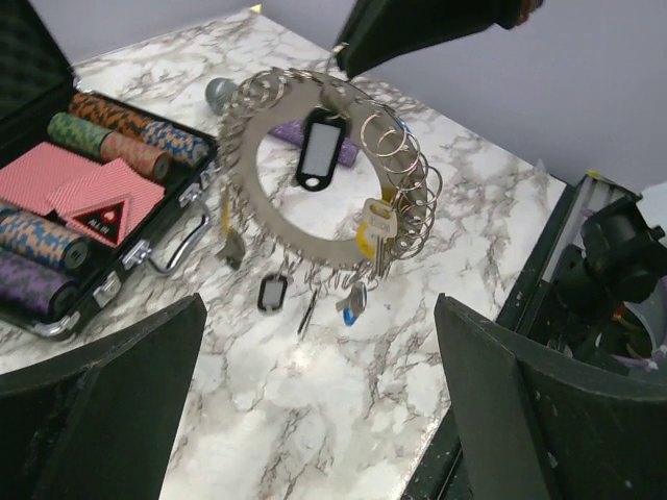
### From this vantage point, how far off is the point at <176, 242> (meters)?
0.456 m

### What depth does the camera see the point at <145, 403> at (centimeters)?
10.5 cm

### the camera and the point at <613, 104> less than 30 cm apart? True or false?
false

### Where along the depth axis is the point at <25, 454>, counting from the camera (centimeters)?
6.5 cm

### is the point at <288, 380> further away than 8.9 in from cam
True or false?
true

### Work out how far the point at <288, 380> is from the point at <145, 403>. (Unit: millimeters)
293 mm

